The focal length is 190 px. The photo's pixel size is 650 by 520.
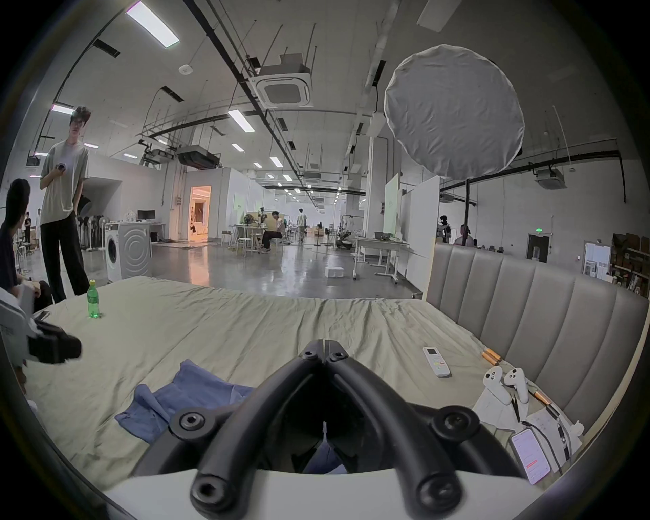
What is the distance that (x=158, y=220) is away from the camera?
18.025ft

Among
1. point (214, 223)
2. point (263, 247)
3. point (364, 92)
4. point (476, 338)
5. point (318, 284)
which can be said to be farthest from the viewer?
point (214, 223)

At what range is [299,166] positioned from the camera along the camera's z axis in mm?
7690

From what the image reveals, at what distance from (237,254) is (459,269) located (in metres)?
5.117

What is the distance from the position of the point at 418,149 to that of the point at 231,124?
23.257ft

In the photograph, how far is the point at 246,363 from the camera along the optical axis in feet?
1.464

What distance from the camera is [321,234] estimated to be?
23.688 ft

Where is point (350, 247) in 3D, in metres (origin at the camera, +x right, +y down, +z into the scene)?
(0.970, -0.468, 7.283)

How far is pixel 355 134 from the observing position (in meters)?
5.702

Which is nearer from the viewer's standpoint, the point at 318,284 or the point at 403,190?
the point at 318,284

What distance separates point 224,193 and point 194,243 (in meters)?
2.173

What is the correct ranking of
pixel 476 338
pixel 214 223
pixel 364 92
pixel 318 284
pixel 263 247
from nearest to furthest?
pixel 476 338, pixel 318 284, pixel 364 92, pixel 263 247, pixel 214 223

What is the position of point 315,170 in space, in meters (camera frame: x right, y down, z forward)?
(-0.420, -3.827, 7.654)

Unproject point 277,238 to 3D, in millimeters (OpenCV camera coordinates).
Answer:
(-1365, -616, 5401)

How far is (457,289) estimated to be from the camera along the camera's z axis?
74.8 centimetres

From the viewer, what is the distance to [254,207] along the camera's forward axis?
7.299 m

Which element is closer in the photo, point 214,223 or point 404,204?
point 404,204

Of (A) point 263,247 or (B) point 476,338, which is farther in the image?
(A) point 263,247

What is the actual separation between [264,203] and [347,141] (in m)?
4.096

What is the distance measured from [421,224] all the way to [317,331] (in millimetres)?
2834

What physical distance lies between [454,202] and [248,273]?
9.306m

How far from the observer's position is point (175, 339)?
46.3 cm

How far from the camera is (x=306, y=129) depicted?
620.2 cm
